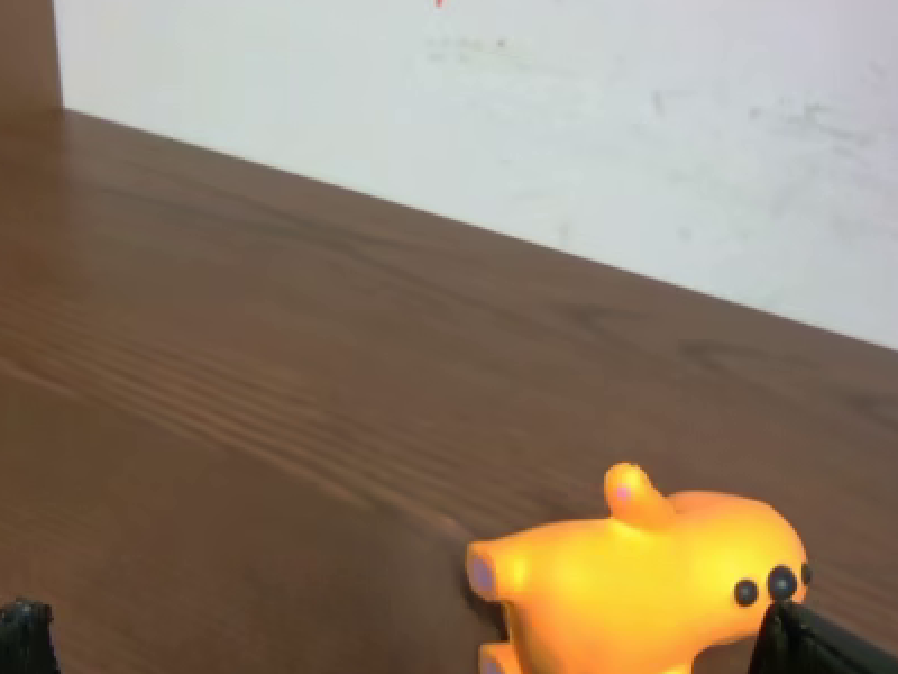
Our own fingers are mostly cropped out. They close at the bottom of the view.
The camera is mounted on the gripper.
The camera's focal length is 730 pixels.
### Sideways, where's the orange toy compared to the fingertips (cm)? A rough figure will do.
right by 8 cm

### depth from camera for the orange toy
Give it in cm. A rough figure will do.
~24 cm

